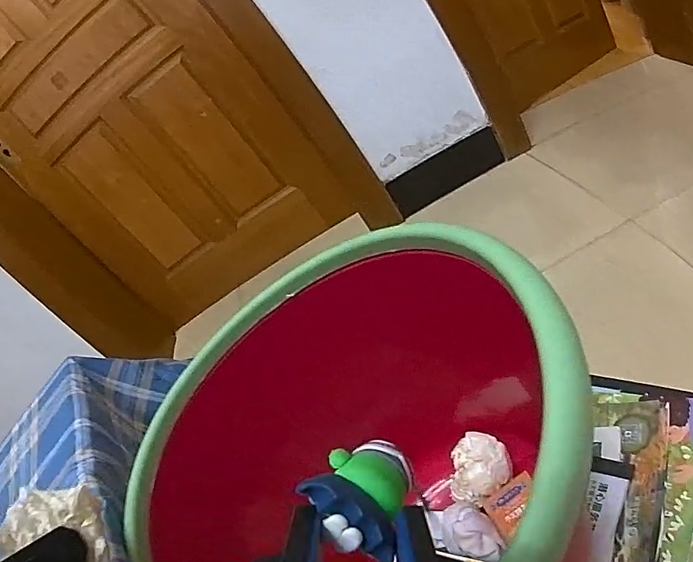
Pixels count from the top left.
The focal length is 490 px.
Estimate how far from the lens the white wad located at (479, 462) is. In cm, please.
34.3 cm
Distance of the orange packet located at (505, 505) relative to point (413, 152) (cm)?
110.7 cm
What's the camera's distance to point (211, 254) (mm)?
1561 mm
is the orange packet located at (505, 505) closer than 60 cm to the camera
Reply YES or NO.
YES
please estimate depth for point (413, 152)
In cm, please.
129.2 cm
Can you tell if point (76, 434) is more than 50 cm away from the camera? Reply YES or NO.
NO
